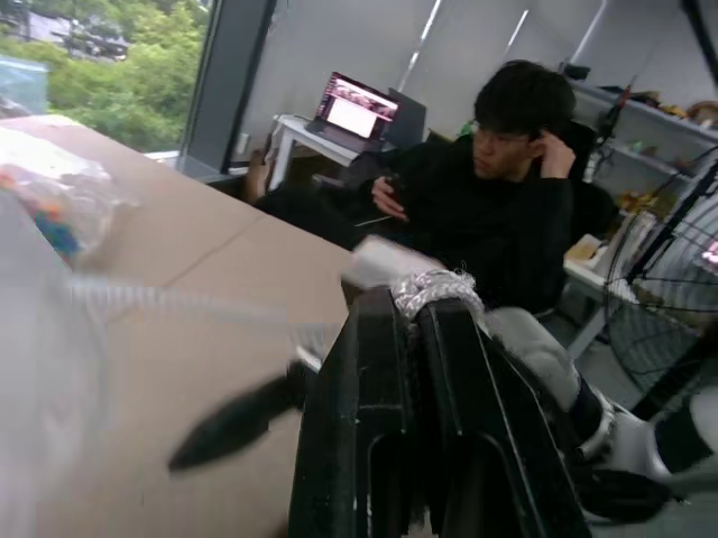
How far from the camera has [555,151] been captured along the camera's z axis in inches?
35.52

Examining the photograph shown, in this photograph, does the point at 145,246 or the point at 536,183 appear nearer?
the point at 145,246

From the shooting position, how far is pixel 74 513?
245 mm

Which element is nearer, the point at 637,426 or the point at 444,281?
the point at 444,281

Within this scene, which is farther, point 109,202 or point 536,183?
point 536,183

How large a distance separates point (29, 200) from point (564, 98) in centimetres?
91.3

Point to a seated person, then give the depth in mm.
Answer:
[505,214], 928 mm

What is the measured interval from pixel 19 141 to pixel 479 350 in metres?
0.520

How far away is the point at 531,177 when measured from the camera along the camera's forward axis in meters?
0.935

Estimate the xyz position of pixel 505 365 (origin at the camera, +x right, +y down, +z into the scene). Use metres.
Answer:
(0.022, 0.015, 0.067)

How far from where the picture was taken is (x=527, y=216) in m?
0.904

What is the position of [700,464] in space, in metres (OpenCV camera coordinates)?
(0.212, 0.123, 0.271)

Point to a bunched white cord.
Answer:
[434,287]

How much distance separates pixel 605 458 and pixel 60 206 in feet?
1.740

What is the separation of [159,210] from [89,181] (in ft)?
0.273

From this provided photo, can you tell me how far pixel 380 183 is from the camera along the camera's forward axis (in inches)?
39.82

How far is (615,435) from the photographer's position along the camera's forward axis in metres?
0.327

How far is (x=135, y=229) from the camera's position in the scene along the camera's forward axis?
0.490 metres

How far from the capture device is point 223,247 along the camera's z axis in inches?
21.40
